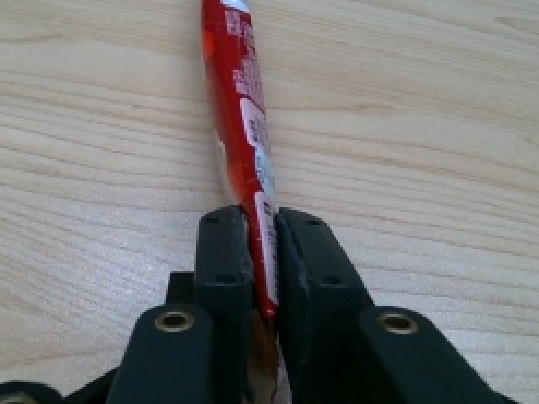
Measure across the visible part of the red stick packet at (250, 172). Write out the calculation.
True size ≈ 1.0 cm
Endpoints: (226, 176), (271, 170)
Apparent size = sqrt((271 - 226)^2 + (176 - 170)^2) = 45 px
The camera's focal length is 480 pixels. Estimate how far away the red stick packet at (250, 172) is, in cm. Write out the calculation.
Distance = focal length * true size / apparent size = 480 * 1.0 / 45 = 10.7 cm
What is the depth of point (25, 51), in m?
0.16
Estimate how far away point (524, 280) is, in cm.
12.8
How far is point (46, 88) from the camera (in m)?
0.15
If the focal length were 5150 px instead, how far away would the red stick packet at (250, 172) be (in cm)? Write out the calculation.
Distance = focal length * true size / apparent size = 5150 * 1.0 / 45 = 114.4 cm
